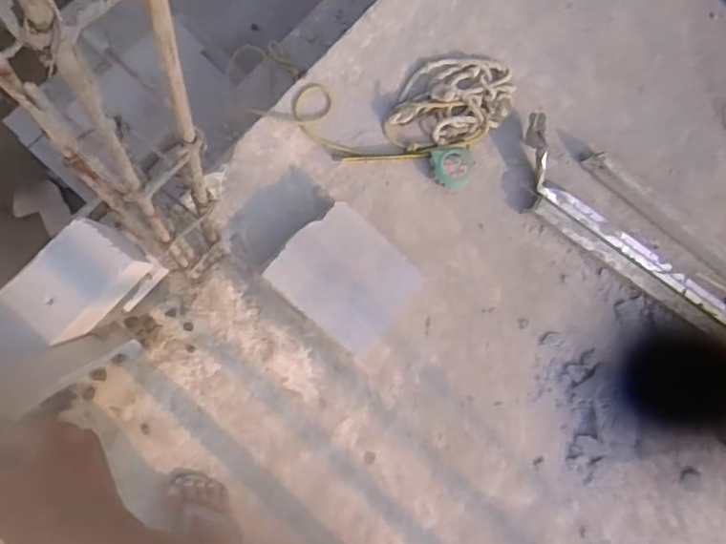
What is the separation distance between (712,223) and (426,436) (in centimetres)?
80.6

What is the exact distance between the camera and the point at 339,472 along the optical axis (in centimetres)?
107.8

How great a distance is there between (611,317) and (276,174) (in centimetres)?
75.2

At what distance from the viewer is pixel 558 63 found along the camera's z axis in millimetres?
1218

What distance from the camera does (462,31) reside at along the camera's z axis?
1.16 m

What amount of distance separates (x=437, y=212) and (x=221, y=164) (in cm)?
42.6

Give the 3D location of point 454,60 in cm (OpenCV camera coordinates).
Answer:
(18.2, -42.1, 114.4)

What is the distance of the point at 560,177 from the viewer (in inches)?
48.11

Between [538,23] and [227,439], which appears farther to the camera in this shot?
[538,23]

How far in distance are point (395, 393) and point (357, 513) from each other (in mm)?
237

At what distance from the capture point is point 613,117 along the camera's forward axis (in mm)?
1230

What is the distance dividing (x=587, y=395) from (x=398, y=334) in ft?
1.34

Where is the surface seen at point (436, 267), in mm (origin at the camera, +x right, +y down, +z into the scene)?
(145, -9, 1137)

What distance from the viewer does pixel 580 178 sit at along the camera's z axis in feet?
3.93

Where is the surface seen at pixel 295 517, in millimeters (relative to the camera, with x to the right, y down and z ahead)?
(-123, 448, 1046)

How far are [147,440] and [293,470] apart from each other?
265 mm

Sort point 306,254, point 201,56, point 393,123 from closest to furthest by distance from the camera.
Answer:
point 306,254 → point 393,123 → point 201,56

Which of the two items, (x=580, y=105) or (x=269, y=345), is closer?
(x=269, y=345)

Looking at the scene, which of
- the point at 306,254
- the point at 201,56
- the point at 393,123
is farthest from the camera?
the point at 201,56

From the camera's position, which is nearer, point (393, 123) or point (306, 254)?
point (306, 254)

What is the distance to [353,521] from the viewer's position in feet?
3.58

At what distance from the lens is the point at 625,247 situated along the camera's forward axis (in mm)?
1190

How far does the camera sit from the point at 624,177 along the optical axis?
1.17 metres
